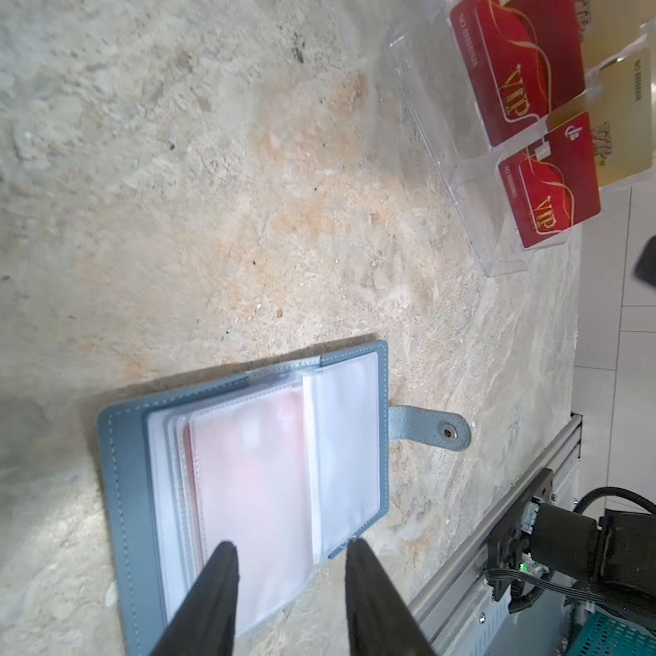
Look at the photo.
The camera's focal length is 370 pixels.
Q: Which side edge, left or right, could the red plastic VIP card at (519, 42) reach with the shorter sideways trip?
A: right
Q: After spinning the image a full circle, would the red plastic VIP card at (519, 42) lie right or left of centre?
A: right
